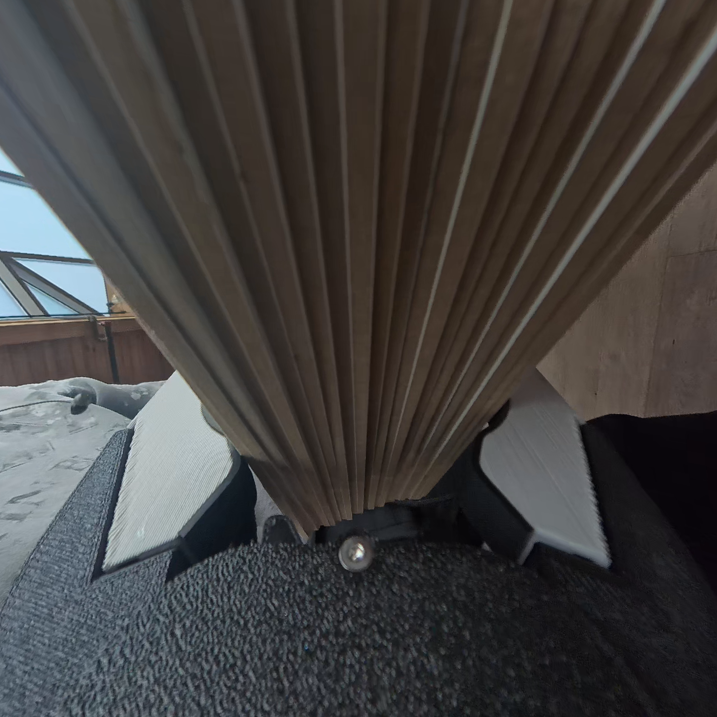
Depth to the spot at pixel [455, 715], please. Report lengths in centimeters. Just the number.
3.7
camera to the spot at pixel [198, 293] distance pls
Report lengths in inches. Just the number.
1.8
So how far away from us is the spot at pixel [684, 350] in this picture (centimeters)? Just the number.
71.0
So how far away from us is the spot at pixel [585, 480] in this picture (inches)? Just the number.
2.7
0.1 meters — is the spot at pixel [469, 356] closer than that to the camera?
yes
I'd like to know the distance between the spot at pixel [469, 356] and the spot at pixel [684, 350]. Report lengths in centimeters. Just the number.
98.1
